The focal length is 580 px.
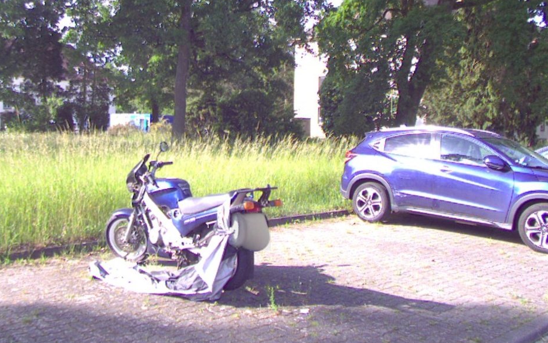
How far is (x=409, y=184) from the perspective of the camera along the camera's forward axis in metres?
9.68

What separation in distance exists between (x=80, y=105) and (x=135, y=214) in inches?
1692

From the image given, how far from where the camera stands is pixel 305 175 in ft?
36.6

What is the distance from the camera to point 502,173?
347 inches

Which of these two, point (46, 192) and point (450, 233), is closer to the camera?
point (46, 192)

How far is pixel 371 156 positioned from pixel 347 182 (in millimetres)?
582

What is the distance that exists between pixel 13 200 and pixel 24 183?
0.80 ft

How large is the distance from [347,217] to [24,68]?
42805mm

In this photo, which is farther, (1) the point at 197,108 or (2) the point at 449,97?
(2) the point at 449,97

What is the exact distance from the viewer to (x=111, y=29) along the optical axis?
25223 mm

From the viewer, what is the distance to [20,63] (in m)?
48.6

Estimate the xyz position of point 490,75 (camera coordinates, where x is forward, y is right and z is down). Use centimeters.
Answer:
(4692, 1605, -709)

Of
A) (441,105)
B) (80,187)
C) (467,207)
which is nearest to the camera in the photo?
(80,187)

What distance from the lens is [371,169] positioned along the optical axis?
396 inches

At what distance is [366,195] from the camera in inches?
405

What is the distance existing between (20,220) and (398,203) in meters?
5.93

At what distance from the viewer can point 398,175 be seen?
386 inches

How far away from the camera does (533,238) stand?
28.1 ft

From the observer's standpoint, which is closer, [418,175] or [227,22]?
[418,175]

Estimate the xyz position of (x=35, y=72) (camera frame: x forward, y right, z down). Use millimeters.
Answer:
(48156, -20850, -8247)

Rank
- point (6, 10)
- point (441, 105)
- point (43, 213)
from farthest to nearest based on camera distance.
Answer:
point (441, 105) > point (6, 10) > point (43, 213)

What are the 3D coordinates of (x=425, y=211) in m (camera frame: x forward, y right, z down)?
(9.70, 2.31, 0.58)

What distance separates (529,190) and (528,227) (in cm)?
50
